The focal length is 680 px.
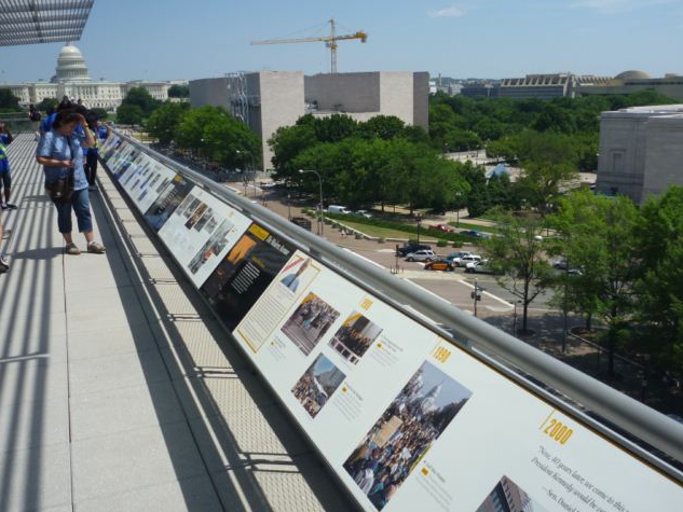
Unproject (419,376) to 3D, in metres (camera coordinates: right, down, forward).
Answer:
(0.27, 0.42, 2.33)

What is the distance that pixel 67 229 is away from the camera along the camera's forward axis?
7355 mm

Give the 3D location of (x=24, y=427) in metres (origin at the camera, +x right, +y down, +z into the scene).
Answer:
(-1.63, 0.88, 3.45)

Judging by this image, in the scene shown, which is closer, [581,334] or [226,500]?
[226,500]

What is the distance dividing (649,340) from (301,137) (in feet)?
191

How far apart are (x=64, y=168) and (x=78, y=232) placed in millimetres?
1438

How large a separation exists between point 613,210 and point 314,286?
3096cm

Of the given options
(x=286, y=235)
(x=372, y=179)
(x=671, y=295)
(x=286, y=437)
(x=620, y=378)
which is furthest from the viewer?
(x=372, y=179)

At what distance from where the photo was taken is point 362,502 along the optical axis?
2287mm

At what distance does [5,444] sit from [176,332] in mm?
1604

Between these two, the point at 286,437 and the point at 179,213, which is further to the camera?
the point at 179,213

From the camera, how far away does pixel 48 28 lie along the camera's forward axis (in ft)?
101

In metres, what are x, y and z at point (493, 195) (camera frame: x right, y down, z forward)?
(16.15, -6.41, 72.09)

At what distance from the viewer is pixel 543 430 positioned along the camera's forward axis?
1.78m

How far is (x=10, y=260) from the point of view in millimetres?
7204

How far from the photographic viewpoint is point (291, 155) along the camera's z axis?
7894 centimetres

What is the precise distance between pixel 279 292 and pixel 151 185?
5.70m

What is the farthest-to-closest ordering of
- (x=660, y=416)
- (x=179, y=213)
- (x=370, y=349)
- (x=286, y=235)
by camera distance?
(x=179, y=213)
(x=286, y=235)
(x=370, y=349)
(x=660, y=416)

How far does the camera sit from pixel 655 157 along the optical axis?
50187 mm

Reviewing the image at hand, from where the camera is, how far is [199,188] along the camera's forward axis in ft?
21.3

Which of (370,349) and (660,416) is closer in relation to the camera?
(660,416)

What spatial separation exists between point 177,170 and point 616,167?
64.6 m

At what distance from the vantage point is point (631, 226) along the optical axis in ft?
96.7
